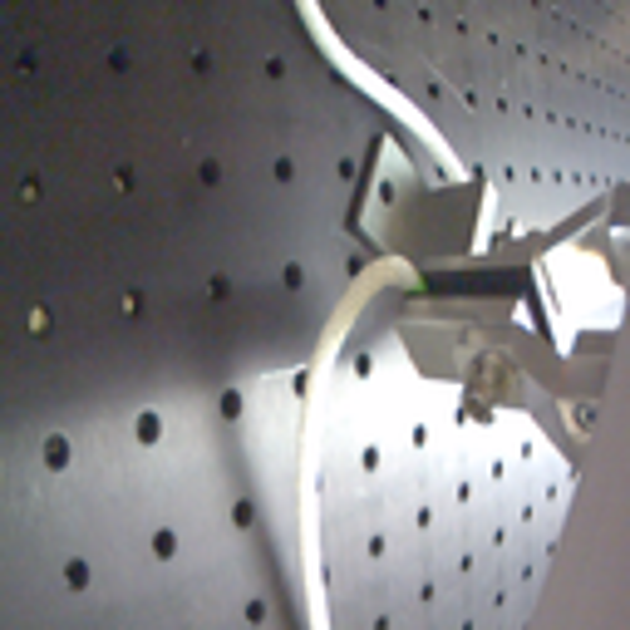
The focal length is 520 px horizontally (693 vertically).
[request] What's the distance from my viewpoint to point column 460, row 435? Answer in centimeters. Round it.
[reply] 20 centimeters
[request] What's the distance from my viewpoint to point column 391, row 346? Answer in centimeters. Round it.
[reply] 18 centimeters
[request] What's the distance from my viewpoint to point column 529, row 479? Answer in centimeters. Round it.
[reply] 23 centimeters
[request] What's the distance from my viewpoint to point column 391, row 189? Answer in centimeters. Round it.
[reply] 18 centimeters
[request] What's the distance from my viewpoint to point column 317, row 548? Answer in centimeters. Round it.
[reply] 15 centimeters
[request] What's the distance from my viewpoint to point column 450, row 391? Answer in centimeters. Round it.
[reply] 20 centimeters
